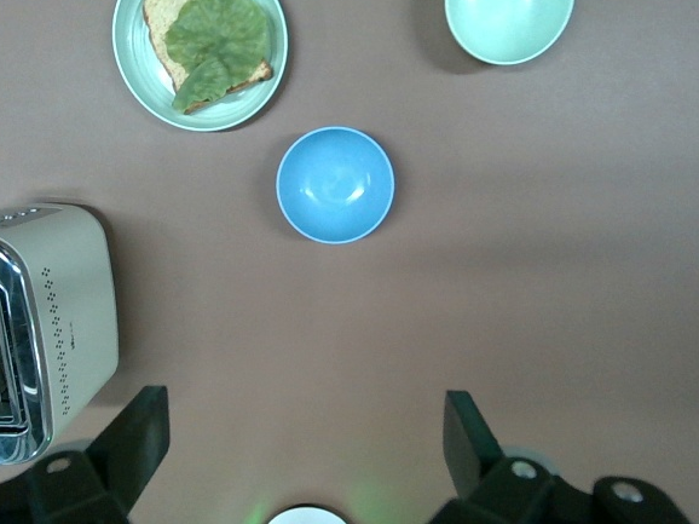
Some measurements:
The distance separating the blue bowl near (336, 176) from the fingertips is 0.441 m.
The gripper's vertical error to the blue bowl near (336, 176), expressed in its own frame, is 0.103 m up.
